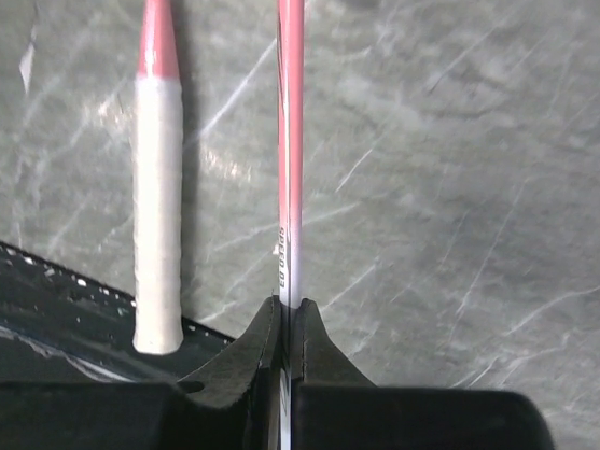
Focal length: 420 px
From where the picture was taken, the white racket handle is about 0.22 m away.
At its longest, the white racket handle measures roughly 0.16 m.
